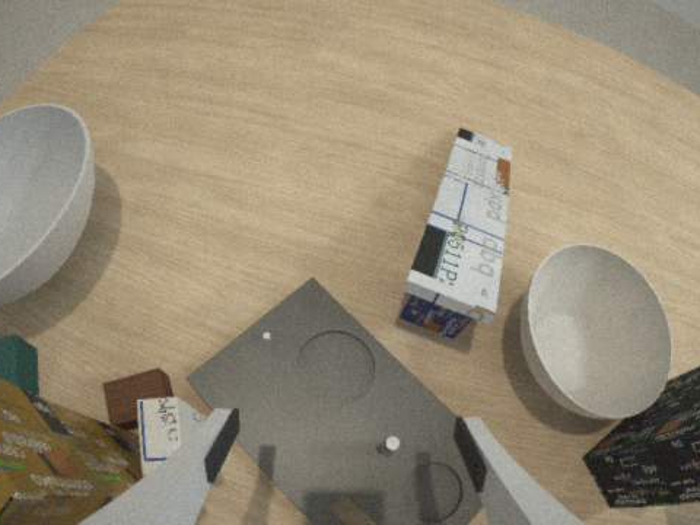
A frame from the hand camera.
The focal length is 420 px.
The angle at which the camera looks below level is 60°.
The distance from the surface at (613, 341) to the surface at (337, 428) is 22 cm.
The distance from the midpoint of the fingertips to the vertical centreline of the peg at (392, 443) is 3 cm.
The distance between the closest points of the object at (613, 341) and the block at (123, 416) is 22 cm.
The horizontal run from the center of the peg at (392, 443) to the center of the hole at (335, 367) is 6 cm.
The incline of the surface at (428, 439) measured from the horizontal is 0°.
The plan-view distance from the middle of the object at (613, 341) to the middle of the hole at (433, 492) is 14 cm.
